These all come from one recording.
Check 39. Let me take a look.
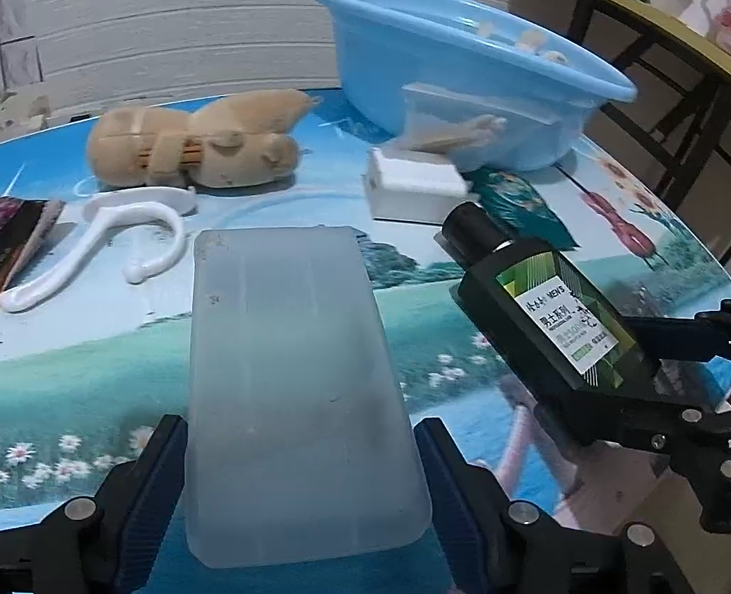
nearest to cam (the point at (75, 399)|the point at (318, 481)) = The point at (318, 481).
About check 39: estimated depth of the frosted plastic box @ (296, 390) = 11 centimetres.
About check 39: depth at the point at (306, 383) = 11 centimetres.
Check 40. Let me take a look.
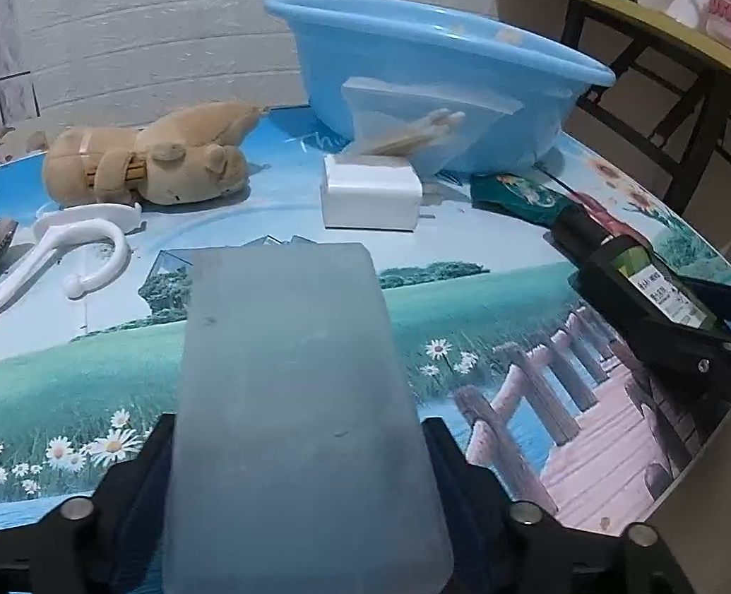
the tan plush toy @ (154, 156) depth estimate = 17 centimetres.
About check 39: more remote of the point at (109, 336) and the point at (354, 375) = The point at (109, 336).
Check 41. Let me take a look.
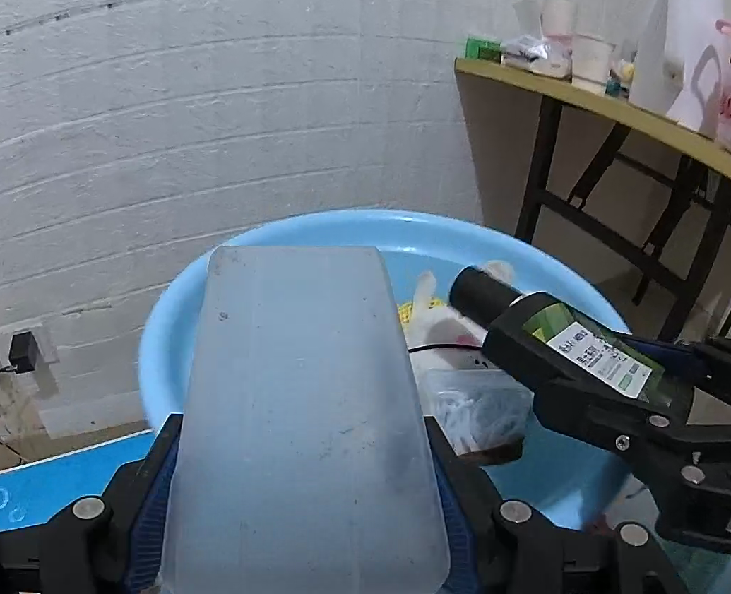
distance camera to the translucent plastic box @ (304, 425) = 10 centimetres.
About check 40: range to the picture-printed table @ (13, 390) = 11 centimetres.
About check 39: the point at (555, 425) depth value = 16 centimetres.
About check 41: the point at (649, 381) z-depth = 14 centimetres.
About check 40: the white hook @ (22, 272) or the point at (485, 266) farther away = The point at (485, 266).
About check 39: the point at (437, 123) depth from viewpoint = 20 centimetres.
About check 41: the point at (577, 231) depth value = 117 centimetres.
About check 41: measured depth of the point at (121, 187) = 55 centimetres.
